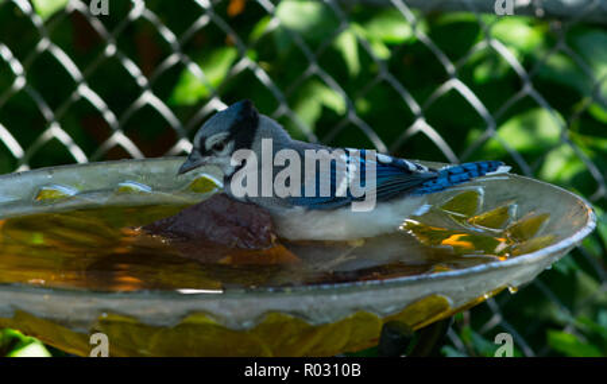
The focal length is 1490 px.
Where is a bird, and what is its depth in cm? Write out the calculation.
Position in the image: (329, 205)
Opposite edges: (189, 154), (507, 170)
Size in the image = √((507 − 189)² + (170 − 154)²) = 318 px
Actual size ≈ 22.5 cm
Distance = focal length × actual size ÷ size in the image = 1490 × 22.5 ÷ 318 = 105.4 cm
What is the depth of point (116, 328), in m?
0.85
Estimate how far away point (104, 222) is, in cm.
104.4
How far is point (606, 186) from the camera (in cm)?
151.7
